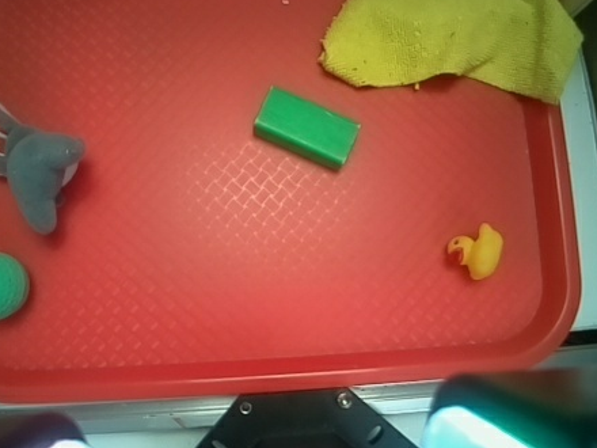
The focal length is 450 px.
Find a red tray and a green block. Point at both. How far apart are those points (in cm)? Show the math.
Red tray: at (262, 371), depth ~ 26.6 cm
Green block: at (307, 126), depth ~ 27.3 cm
Difference across the image ~ 15.0 cm
Depth difference = 27.3 - 26.6 = 0.7 cm
Straight-line distance = sqrt(difference across the image**2 + depth difference**2) = sqrt(15.0**2 + 0.7**2) = 15.0 cm
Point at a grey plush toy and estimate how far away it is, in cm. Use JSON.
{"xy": [38, 167], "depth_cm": 23.4}
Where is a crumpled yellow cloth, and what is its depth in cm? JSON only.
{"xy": [453, 25], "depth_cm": 27.1}
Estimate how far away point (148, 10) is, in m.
0.29
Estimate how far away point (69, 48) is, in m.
0.28
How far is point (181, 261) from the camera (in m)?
0.28
